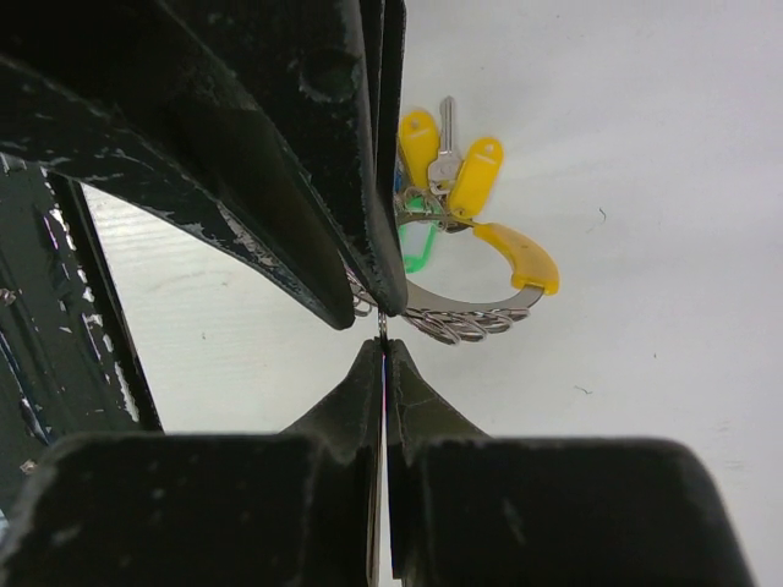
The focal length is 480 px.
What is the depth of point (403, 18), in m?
0.114
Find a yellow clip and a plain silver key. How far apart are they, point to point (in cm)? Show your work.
Yellow clip: pixel (482, 164), depth ≈ 27.7 cm
Plain silver key: pixel (442, 171), depth ≈ 27.5 cm
Offset across the image ≈ 2.4 cm
Depth offset = 27.7 − 27.5 = 0.2 cm
Distance = √(offset across the image² + depth offset²) = √(2.4² + 0.2²) = 2.4 cm
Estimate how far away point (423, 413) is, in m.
0.088
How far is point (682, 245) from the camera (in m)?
0.317
